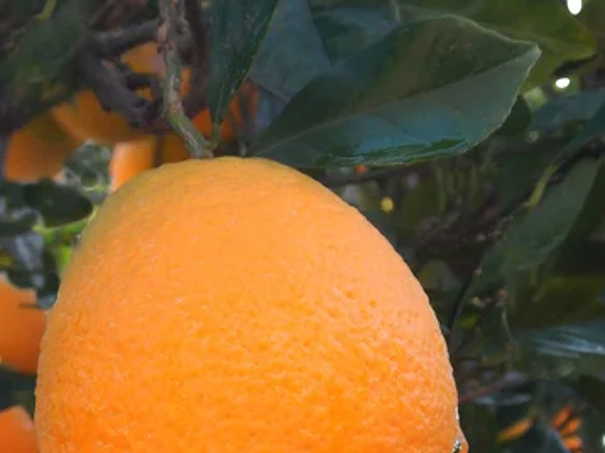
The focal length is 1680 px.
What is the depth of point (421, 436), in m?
0.30
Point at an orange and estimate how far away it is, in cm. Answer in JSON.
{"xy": [242, 401], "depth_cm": 29.3}
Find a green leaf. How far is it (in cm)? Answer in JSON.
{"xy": [403, 98], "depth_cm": 32.1}
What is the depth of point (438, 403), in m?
0.31
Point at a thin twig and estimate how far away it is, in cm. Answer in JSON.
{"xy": [176, 56], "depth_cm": 31.7}
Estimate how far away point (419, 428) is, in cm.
30.4
